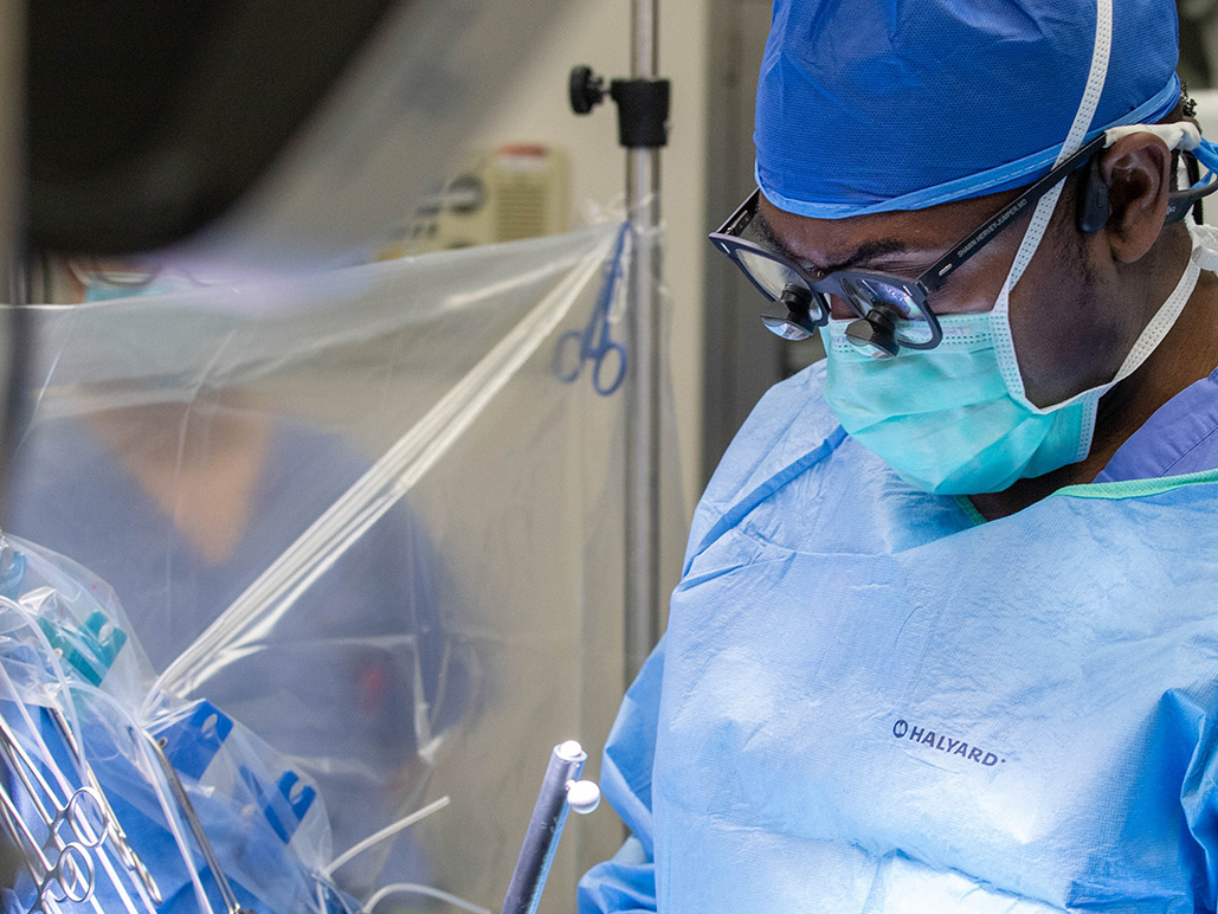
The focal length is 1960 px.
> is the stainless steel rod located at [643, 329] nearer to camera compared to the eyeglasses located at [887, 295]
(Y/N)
N
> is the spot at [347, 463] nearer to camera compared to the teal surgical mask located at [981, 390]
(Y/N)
N
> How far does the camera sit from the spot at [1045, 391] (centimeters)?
Approx. 80.1 centimeters
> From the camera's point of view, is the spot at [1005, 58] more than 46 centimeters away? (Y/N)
Y
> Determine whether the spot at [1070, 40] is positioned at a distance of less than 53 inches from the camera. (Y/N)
Y
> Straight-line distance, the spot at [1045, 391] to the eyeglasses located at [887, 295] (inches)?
Approx. 3.0 inches
